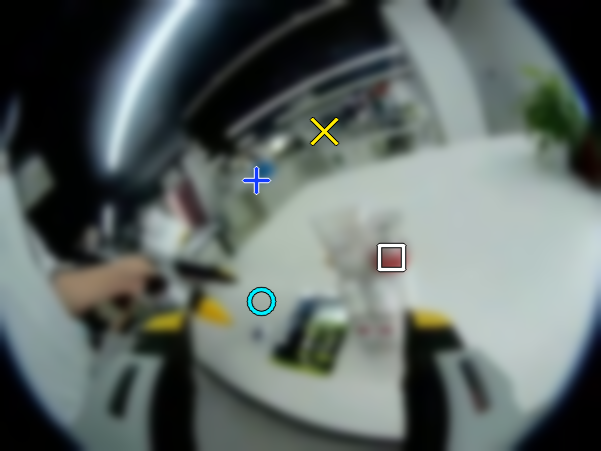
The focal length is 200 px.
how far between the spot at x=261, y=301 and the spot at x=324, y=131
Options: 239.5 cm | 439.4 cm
439.4 cm
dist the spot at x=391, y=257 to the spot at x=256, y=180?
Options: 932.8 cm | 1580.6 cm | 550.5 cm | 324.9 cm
324.9 cm
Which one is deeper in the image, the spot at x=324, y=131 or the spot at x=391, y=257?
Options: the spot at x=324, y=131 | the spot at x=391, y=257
the spot at x=324, y=131
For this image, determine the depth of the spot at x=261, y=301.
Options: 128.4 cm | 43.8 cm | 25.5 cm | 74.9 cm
43.8 cm
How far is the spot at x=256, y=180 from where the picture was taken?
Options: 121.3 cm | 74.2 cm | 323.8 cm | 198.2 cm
323.8 cm
